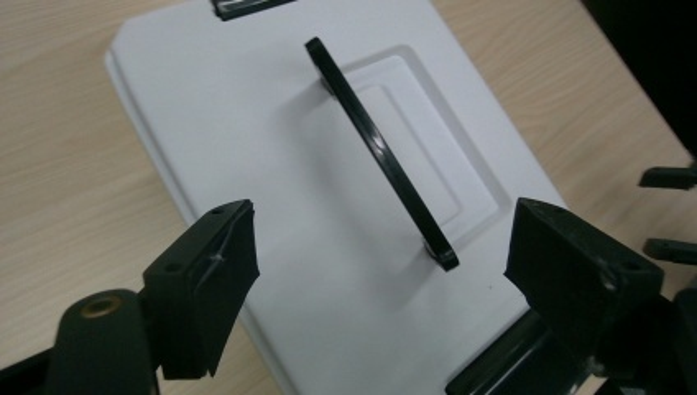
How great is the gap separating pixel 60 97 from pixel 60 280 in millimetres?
138

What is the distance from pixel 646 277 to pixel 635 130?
20.28 inches

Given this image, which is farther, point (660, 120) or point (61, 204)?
point (660, 120)

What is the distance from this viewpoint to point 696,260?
30.0 centimetres

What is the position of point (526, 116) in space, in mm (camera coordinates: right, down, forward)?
(207, -93, 408)

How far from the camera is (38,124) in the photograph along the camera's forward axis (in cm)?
26.1

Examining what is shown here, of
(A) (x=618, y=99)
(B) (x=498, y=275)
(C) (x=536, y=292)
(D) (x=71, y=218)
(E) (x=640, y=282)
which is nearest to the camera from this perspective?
(E) (x=640, y=282)

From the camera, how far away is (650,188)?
0.43 meters

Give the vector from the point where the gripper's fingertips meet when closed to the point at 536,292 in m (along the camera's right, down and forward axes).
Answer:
(0.035, 0.016, -0.027)

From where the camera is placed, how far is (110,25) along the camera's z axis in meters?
0.29

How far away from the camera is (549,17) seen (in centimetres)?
46.3

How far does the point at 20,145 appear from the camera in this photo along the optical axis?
255 millimetres

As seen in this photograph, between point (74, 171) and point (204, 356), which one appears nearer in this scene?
point (204, 356)

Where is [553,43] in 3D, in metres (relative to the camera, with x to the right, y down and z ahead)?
(0.264, -0.196, 0.452)

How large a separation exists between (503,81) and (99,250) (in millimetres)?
429

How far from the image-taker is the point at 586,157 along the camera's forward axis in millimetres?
417

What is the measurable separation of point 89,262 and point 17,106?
0.13m

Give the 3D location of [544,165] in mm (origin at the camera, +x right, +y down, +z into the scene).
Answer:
(221, -35, 396)

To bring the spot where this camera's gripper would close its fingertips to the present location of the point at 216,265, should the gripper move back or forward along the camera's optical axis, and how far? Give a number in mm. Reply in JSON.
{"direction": "back", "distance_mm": 38}

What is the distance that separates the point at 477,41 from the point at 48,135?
42.6 cm

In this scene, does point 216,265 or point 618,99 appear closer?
point 216,265

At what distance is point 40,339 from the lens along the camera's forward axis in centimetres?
23.1

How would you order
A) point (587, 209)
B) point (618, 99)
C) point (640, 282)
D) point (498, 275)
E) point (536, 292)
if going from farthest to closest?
point (618, 99) > point (587, 209) > point (498, 275) > point (536, 292) > point (640, 282)

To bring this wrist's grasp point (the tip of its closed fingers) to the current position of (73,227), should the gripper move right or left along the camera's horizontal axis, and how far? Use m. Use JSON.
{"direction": "left", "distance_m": 0.206}

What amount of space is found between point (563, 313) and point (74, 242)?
0.968ft

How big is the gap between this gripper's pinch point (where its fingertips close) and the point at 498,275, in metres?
0.10

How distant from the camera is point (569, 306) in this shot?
2.94 inches
